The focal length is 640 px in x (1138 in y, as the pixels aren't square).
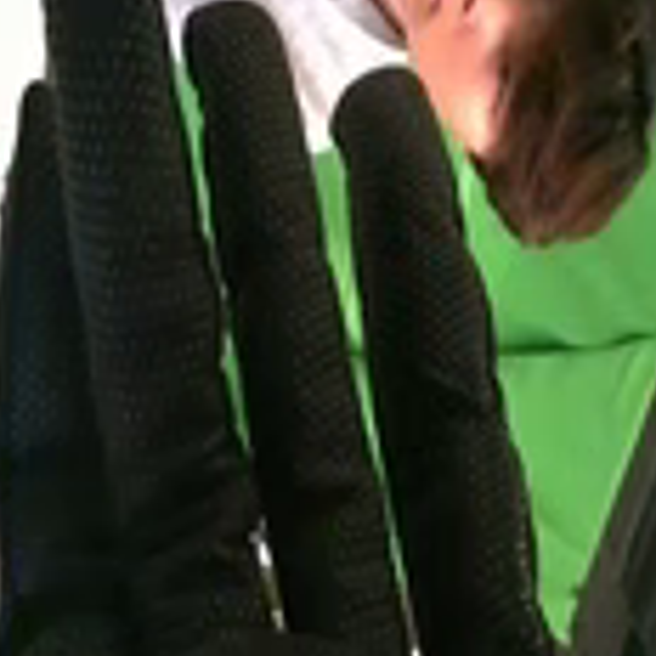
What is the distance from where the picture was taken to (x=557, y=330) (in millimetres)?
1493

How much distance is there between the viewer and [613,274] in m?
1.389

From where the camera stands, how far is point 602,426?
154.0 cm

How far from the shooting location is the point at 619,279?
1.393 metres

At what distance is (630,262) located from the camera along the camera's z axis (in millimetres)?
1370

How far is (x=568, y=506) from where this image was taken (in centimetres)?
162.0
